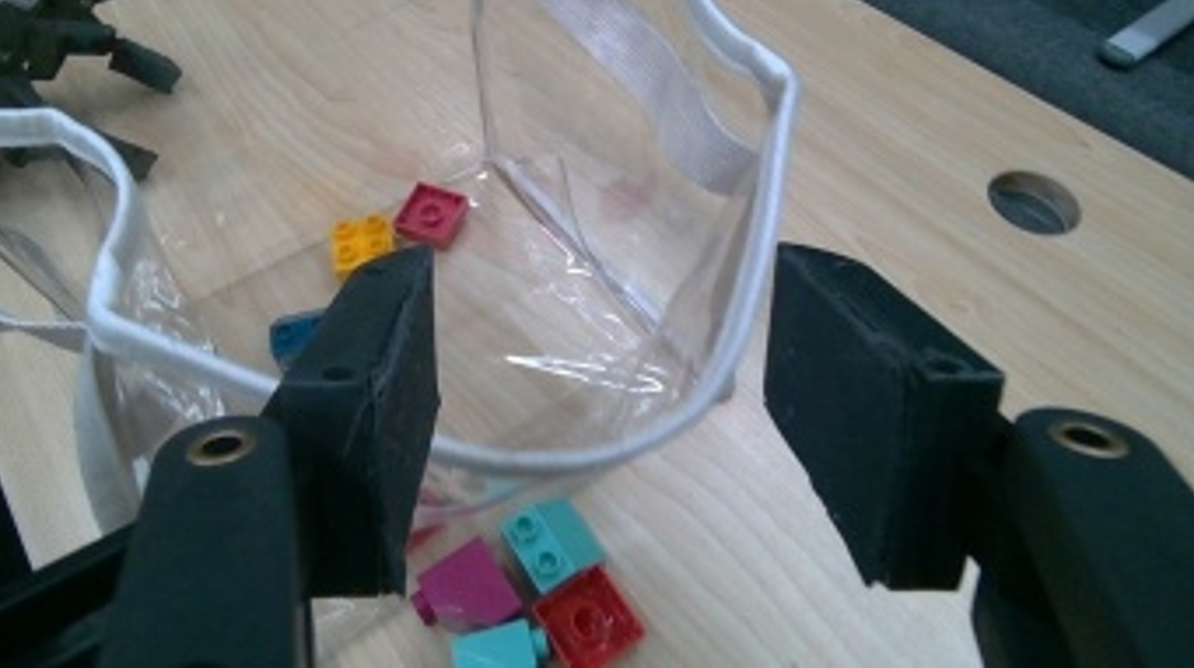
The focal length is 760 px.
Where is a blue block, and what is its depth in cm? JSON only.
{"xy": [547, 533], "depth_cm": 29.8}
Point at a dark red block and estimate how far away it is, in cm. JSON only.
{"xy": [586, 620], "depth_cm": 28.7}
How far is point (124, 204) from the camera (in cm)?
16.9
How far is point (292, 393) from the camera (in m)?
0.070
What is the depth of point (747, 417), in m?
0.356
